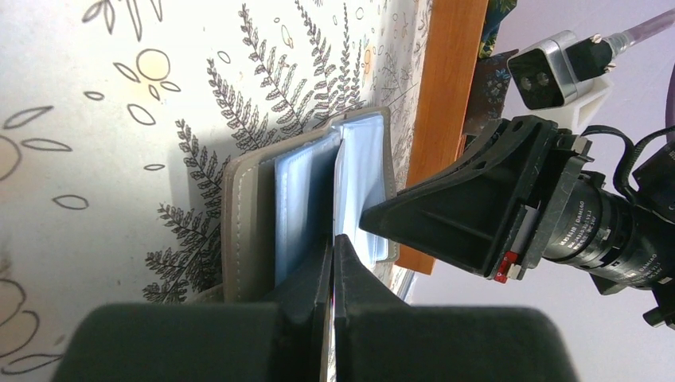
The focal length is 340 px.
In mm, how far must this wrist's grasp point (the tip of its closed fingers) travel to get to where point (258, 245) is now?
46

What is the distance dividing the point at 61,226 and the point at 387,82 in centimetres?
21.3

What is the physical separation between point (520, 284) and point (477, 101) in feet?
1.489

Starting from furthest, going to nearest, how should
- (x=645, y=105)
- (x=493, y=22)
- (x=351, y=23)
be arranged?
(x=645, y=105)
(x=493, y=22)
(x=351, y=23)

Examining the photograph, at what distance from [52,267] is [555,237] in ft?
0.782

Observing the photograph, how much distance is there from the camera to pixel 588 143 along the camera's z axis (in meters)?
0.184

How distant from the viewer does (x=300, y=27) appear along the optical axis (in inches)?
4.77

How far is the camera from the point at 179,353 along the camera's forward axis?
0.031m

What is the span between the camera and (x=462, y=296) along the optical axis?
714 millimetres

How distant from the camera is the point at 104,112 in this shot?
2.55 inches

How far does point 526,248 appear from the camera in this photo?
0.199m

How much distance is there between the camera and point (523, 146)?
20.3 cm

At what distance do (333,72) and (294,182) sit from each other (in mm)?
69

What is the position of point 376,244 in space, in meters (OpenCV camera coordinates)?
(0.025, 0.033, 0.230)

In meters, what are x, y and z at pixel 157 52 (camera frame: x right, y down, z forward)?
(-0.039, -0.030, 0.072)

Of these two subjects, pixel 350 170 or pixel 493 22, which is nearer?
pixel 350 170

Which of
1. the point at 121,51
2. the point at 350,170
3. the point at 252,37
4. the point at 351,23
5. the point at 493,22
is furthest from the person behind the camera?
the point at 493,22

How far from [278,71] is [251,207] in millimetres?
47

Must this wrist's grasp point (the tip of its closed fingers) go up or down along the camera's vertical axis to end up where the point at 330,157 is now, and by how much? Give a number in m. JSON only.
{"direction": "up", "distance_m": 0.034}

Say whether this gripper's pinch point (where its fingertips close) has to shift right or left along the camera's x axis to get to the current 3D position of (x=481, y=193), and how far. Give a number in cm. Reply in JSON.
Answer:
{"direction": "right", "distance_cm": 9.0}

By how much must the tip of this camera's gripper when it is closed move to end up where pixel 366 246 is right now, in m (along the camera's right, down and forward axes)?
(0.020, 0.015, 0.076)

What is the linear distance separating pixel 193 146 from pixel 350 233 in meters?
0.126

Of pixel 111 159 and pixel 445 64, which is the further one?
pixel 445 64

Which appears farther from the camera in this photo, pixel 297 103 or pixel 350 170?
pixel 350 170

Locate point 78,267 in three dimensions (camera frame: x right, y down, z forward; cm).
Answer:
(-5.1, 1.4, 6.6)

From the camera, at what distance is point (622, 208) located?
0.706 ft

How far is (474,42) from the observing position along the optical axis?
1.042ft
